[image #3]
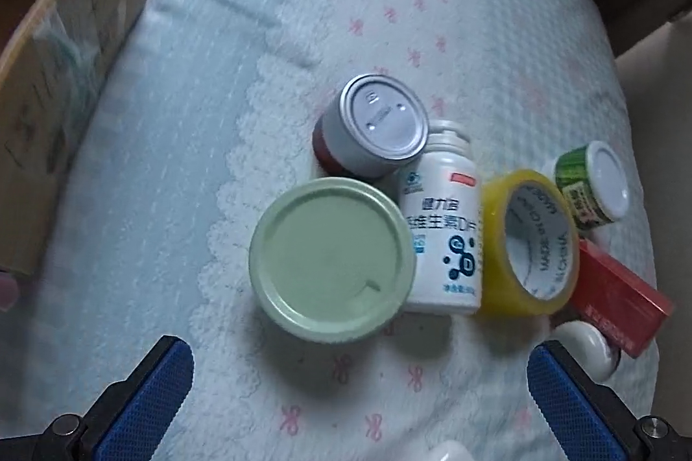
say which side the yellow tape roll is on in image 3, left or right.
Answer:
right
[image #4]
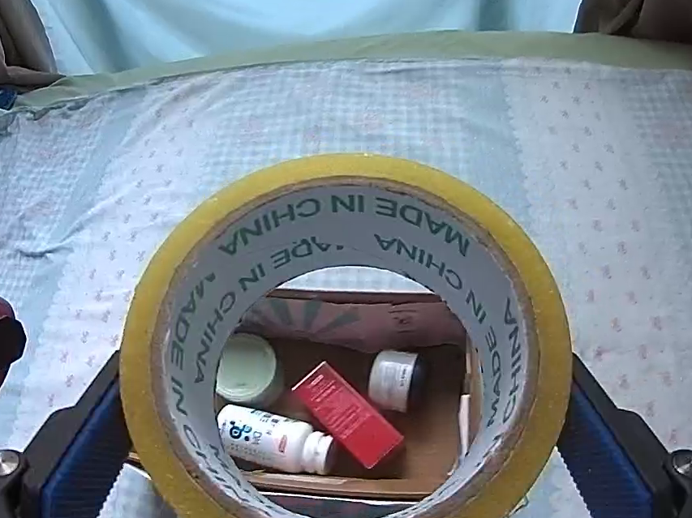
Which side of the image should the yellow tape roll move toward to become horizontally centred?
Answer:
right
